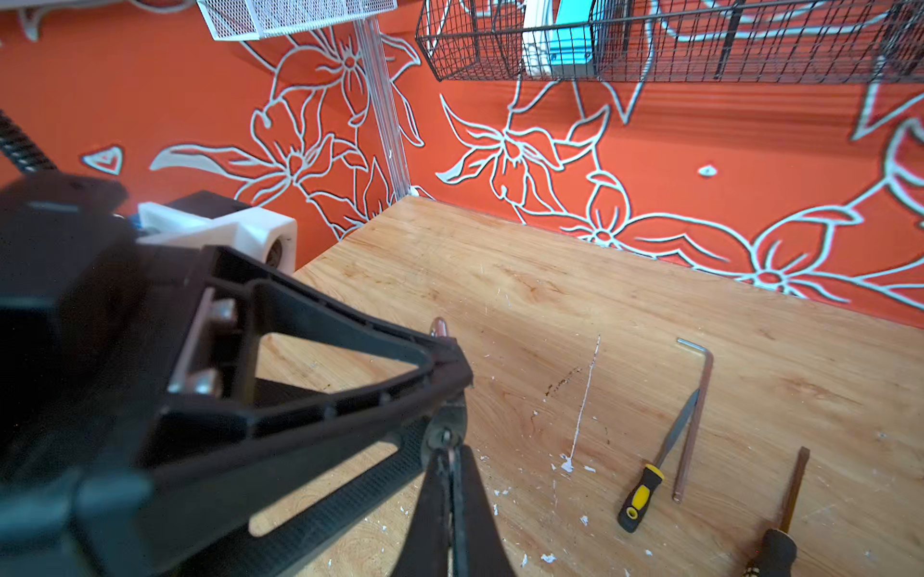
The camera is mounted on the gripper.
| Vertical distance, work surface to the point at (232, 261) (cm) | 30.9 |
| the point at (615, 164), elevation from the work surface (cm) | 12.5 |
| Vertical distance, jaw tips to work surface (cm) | 25.6 |
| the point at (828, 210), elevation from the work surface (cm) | 10.4 |
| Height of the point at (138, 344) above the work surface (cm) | 31.6 |
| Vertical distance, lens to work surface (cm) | 35.4 |
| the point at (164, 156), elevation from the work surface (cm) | 23.6 |
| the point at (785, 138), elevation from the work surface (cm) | 17.8 |
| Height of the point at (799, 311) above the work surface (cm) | 0.0 |
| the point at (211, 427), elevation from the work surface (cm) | 30.7 |
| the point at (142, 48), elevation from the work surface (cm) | 35.7 |
